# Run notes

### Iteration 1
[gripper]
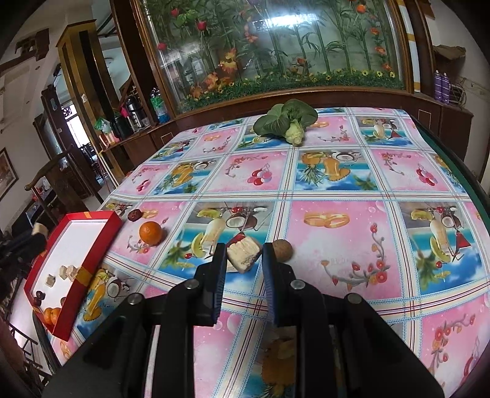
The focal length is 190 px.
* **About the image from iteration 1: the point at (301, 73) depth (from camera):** 0.98 m

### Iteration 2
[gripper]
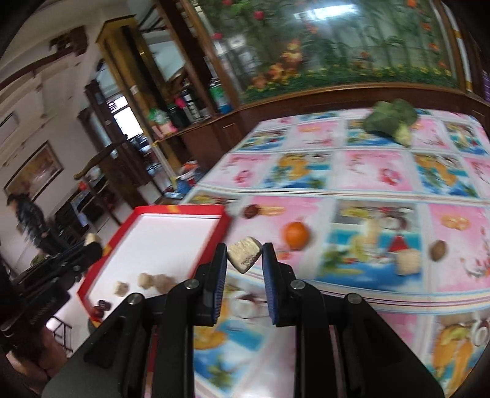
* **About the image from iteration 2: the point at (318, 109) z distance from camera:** 1.07 m
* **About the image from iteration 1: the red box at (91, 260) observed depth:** 0.22 m
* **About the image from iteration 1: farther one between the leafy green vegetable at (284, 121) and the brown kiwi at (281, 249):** The leafy green vegetable
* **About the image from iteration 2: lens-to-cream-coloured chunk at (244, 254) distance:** 0.11 m
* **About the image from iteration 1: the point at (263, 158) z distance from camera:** 0.35 m
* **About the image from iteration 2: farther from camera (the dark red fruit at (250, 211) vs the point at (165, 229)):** The point at (165, 229)
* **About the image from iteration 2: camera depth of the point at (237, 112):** 1.39 m
